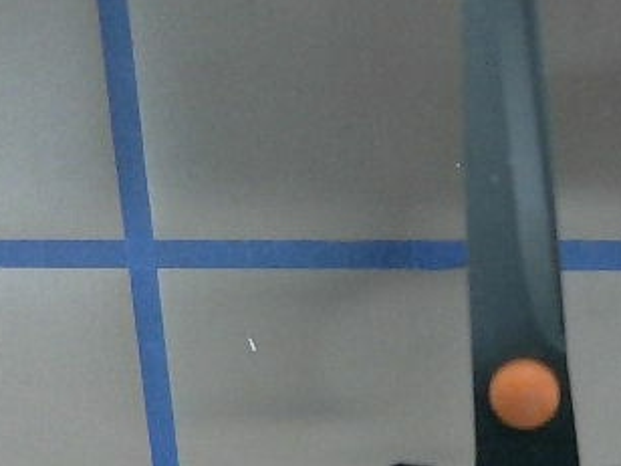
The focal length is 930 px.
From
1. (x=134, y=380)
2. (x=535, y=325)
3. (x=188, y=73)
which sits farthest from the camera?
(x=134, y=380)

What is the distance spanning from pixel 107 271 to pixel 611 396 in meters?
0.169

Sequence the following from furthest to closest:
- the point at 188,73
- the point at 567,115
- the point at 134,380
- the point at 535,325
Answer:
the point at 134,380, the point at 188,73, the point at 567,115, the point at 535,325

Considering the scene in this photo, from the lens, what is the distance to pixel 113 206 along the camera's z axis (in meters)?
0.313

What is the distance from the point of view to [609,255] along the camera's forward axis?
0.918 ft

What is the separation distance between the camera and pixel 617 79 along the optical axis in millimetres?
272

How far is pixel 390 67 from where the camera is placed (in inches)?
11.27

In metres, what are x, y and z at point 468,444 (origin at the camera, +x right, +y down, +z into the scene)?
(0.051, 0.069, 0.300)

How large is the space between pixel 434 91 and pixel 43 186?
13.0 centimetres

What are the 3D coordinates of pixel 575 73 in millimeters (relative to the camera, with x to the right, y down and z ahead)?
(79, -48, 274)

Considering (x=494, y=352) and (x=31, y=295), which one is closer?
(x=494, y=352)

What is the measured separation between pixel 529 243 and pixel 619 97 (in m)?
0.147

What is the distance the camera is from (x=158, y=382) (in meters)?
0.320

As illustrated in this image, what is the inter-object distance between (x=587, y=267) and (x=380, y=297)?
0.218 feet

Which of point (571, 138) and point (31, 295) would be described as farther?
point (31, 295)

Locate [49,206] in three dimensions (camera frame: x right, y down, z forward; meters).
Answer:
(-0.083, -0.008, 0.318)

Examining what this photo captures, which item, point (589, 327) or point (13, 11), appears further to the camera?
point (13, 11)

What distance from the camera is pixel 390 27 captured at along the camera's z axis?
0.284 m

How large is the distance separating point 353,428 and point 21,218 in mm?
128

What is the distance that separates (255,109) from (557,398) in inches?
7.02

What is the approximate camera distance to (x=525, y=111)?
14.5cm

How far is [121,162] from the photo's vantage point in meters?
0.310

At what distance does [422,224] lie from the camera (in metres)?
0.291
